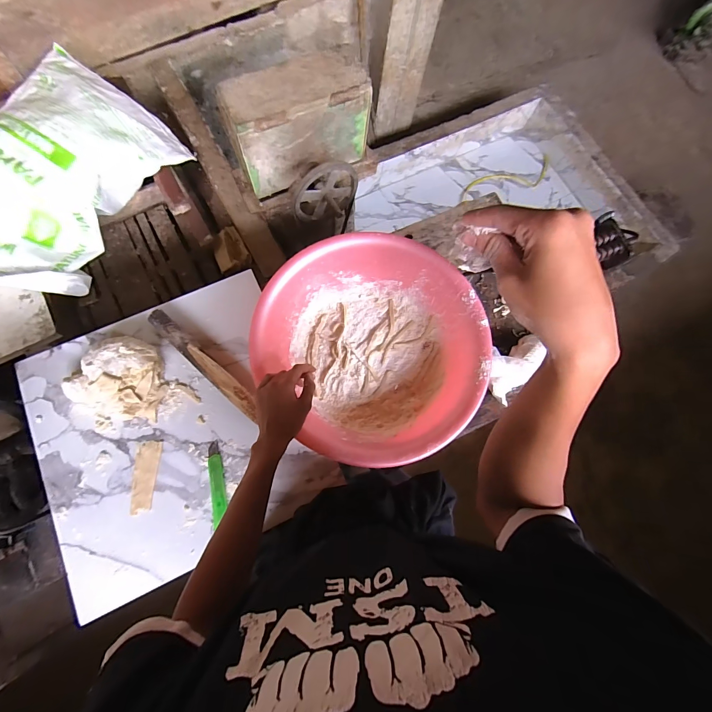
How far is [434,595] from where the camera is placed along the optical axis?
0.291 metres

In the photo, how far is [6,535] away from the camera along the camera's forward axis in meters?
0.567

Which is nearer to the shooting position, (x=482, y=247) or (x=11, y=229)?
(x=482, y=247)

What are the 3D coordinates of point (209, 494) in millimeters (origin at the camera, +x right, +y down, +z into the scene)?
(-263, 249, 589)

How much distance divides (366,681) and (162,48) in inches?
67.51

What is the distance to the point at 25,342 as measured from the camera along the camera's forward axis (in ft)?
2.774

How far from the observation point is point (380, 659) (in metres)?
0.232

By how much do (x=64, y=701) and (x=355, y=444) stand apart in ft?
4.753

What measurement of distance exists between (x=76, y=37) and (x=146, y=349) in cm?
116.0

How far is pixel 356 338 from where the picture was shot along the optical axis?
684mm

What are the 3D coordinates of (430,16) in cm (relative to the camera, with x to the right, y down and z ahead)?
(30.1, -137.2, 133.0)

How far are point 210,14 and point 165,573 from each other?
170.1cm

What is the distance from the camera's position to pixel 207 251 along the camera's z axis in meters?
1.102

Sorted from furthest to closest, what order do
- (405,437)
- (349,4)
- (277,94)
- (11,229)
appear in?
(349,4), (11,229), (277,94), (405,437)

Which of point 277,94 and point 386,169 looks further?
point 386,169

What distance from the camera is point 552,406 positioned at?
26.5 centimetres

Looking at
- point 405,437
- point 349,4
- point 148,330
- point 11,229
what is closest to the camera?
point 405,437

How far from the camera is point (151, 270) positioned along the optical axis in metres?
1.097

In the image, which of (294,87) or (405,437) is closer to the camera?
(405,437)

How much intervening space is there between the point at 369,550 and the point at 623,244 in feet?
1.885

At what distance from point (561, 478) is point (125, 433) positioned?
0.693m

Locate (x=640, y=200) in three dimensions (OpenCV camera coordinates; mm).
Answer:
(1476, -807, 1705)

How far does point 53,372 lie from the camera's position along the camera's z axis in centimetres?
63.3
